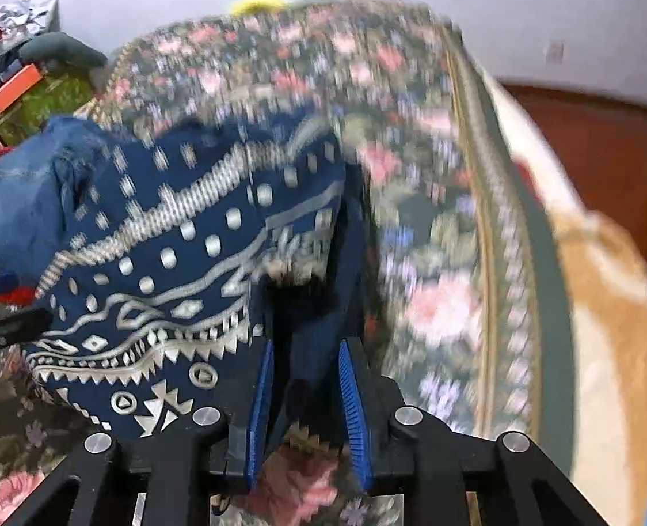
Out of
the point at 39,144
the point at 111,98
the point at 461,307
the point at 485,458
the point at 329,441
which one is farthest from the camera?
the point at 111,98

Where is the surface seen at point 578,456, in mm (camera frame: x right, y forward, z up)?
(146, 139, -107)

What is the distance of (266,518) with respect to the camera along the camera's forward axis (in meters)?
0.146

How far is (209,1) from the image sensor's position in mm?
1153

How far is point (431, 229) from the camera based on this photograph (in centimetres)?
27.3

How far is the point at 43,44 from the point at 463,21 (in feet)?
6.107

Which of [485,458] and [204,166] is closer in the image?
[485,458]

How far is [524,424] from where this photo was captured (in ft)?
0.528

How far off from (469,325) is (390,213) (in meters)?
0.117

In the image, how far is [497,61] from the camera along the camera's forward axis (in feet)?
4.038

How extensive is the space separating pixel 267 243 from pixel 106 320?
9.8cm

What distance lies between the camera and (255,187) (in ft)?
0.648

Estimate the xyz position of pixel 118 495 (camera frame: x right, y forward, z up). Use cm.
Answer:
(-4.2, 5.4, -4.9)

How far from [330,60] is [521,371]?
47.5cm

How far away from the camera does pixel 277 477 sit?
0.538 ft

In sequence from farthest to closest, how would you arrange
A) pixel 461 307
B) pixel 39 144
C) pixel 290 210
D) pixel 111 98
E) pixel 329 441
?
pixel 111 98, pixel 39 144, pixel 461 307, pixel 290 210, pixel 329 441

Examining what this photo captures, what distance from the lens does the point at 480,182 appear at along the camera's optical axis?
31.4 cm

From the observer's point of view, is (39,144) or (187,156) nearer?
(187,156)

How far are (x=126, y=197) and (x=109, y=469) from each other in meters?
0.186

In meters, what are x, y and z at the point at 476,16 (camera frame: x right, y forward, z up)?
(0.640, 1.087, 0.990)

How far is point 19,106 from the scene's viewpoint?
1.057 metres

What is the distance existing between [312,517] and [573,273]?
9.11 inches
